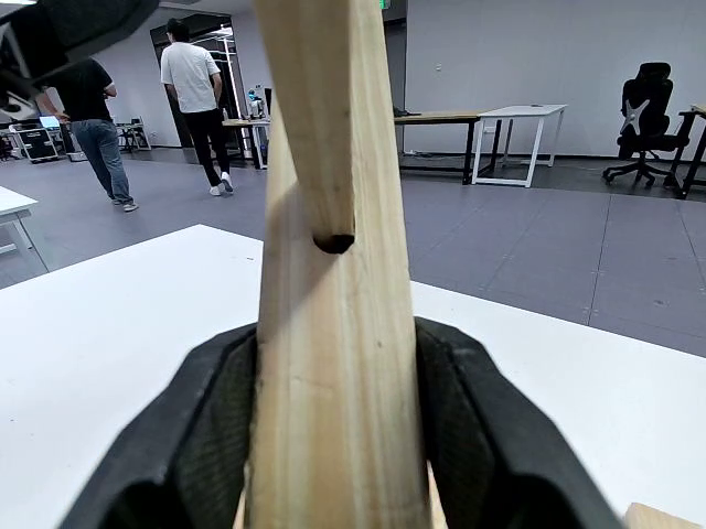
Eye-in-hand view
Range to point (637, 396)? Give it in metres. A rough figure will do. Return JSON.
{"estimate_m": 0.30}

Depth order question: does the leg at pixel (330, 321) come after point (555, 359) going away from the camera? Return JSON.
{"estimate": false}

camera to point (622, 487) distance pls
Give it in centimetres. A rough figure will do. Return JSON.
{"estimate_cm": 23}

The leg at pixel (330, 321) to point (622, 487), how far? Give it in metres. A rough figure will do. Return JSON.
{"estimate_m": 0.28}

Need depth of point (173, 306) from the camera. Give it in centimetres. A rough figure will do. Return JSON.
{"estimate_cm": 49}

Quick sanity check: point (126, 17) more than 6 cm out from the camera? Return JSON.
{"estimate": true}

